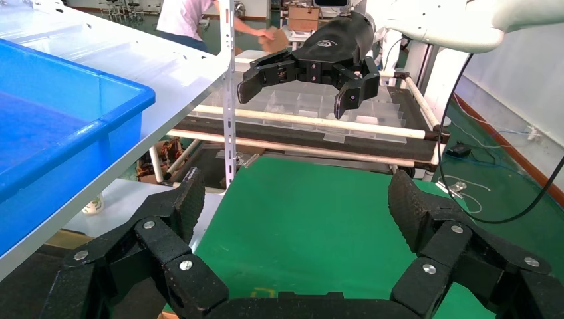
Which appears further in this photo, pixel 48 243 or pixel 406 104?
pixel 406 104

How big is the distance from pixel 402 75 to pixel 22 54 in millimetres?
1385

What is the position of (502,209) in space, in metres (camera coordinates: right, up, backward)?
(1.448, -0.303, -1.889)

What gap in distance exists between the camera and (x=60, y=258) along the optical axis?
58.7 cm

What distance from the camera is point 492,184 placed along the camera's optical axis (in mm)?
2090

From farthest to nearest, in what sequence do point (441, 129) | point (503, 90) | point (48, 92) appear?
1. point (503, 90)
2. point (441, 129)
3. point (48, 92)

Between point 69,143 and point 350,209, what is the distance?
1.814 ft

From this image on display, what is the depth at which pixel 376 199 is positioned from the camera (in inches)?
27.27

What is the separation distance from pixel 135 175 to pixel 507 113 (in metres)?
2.921

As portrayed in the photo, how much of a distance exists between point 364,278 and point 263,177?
34.4 cm

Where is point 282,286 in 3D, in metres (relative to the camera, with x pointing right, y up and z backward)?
(0.001, -0.211, -0.494)

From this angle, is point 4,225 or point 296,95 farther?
point 296,95

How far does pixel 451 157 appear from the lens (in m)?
2.365

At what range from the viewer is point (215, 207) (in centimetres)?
76.2

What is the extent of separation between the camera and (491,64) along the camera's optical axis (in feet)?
9.053

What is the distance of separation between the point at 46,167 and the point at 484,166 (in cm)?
272.0

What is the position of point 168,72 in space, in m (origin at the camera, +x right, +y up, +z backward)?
(-0.210, 0.166, -0.529)

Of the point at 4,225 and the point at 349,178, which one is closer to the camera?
the point at 4,225

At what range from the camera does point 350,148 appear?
37.48 inches

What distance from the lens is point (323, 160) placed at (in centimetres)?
103.4

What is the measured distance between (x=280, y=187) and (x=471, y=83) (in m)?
3.159

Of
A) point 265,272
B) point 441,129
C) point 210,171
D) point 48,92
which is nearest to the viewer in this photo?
point 48,92

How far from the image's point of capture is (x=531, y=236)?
171.6 cm
